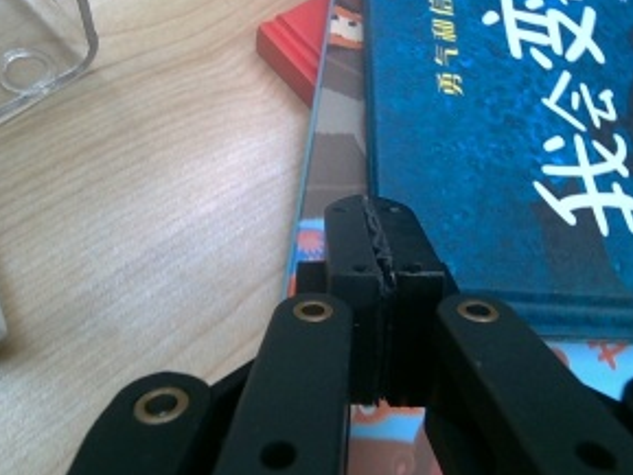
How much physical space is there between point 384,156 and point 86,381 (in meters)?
0.09

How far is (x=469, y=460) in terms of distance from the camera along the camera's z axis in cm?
6.6

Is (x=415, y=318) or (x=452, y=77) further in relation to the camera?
(x=452, y=77)

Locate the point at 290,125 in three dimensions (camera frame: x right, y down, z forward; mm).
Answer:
(-8, -35, 148)

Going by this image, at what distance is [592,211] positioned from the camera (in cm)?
12.6

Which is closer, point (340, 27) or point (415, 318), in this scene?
point (415, 318)

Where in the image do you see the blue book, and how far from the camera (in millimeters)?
(564, 132), 133 millimeters

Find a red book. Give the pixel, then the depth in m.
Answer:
[296,42], 0.145 m

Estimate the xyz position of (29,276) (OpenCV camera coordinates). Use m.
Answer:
(-0.072, 0.010, 0.118)

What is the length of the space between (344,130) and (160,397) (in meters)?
0.09

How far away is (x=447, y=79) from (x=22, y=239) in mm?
119

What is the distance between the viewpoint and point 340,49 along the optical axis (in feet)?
0.44

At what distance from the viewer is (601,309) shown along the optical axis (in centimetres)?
10.2

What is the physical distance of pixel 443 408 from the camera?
0.07 metres

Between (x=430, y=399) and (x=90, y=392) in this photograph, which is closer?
(x=430, y=399)

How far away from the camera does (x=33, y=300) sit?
0.12 meters

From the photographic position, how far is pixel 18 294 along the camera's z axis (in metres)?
0.12

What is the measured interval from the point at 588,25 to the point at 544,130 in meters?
0.05

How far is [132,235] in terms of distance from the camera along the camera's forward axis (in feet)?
0.42
